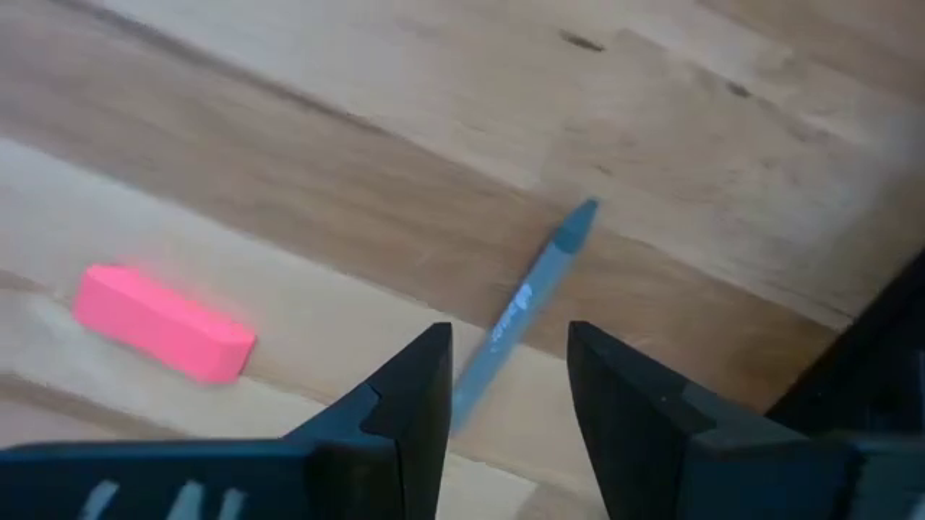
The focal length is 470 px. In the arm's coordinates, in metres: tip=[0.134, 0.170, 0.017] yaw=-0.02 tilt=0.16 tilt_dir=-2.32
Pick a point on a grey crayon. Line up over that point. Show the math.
Grey crayon: at (523, 306)
Going straight down, the gripper lands at: (519, 282)
Offset right in the picture: about 0.001 m
Offset up in the picture: about -0.008 m
Picture right, in the arm's axes = (cos(yaw), sin(yaw)) = (cos(-0.02), sin(-0.02)) = (1.000, -0.020)
Picture up, in the arm's axes = (-sin(yaw), cos(yaw)) = (0.020, 1.000)
Move = offset right * picture right + offset up * picture up = 0.001 * (1.000, -0.020) + (-0.008) * (0.020, 1.000) = (0.001, -0.008) m
Goal = tip + move = (0.134, 0.170) + (0.001, -0.008) = (0.135, 0.162) m
Distance to move = sqrt(0.001^2 + (-0.008)^2) = 0.008 m
Lined up to begin with (within 0.02 m)? 0.008 < 0.02, so yes
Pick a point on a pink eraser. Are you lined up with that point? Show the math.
Pink eraser: at (164, 321)
Going straight down, the gripper lands at: (519, 282)
Offset right in the picture: about -0.107 m
Offset up in the picture: about -0.015 m
Picture right, in the arm's axes = (cos(yaw), sin(yaw)) = (cos(-0.02), sin(-0.02)) = (1.000, -0.020)
Picture up, in the arm's axes = (-sin(yaw), cos(yaw)) = (0.020, 1.000)
Move = offset right * picture right + offset up * picture up = -0.107 * (1.000, -0.020) + (-0.015) * (0.020, 1.000) = (-0.107, -0.013) m
Goal = tip + move = (0.134, 0.170) + (-0.107, -0.013) = (0.027, 0.157) m
Distance to move = sqrt((-0.107)^2 + (-0.013)^2) = 0.108 m
Lined up (within 0.02 m)? 0.108 >= 0.02, so no
